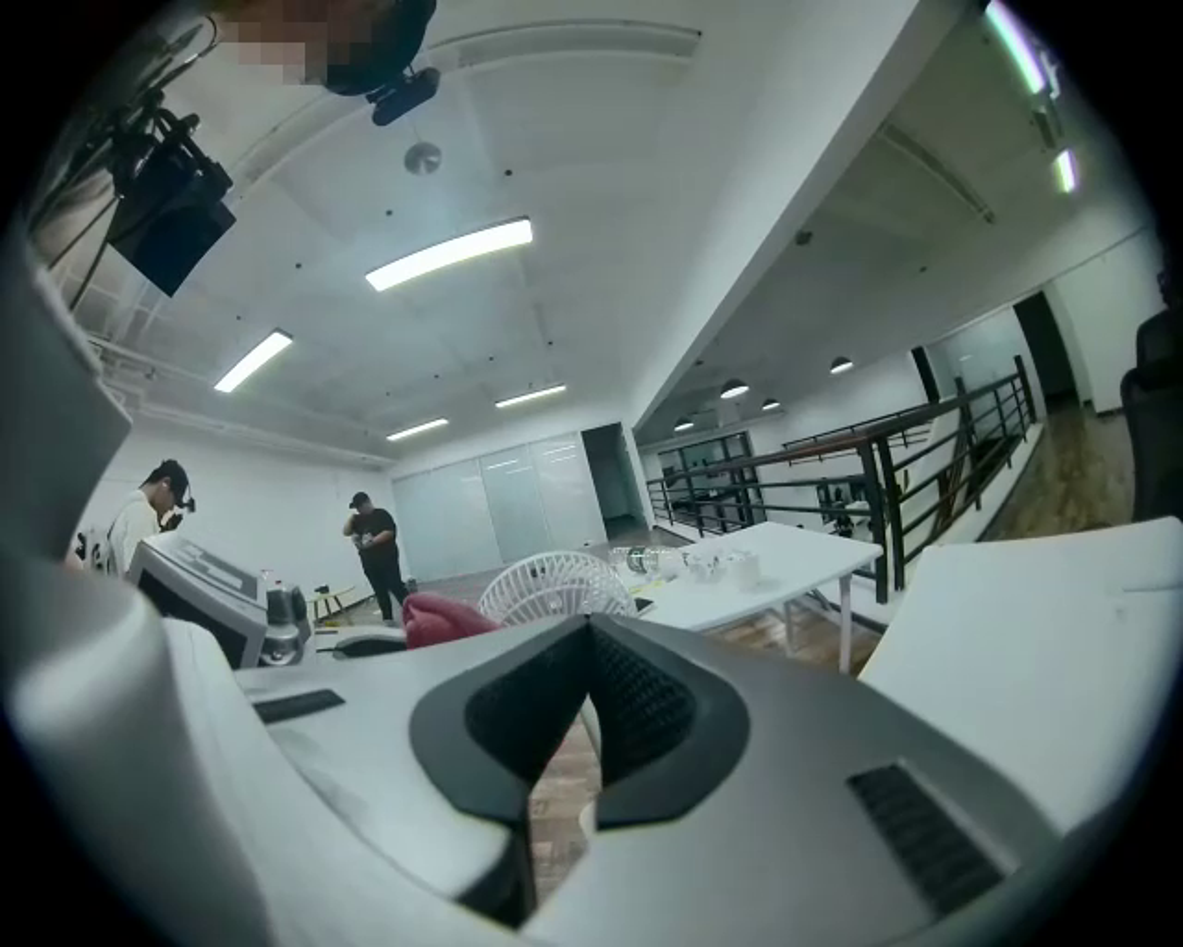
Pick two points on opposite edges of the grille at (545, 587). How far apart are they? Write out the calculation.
Actual size ≈ 11.5 cm
Edge pixels: (483, 593), (622, 580)
Apparent size = sqrt((622 - 483)^2 + (593 - 580)^2) = 140 px
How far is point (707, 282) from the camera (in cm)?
178.3
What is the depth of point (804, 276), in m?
2.890
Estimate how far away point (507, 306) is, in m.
3.131
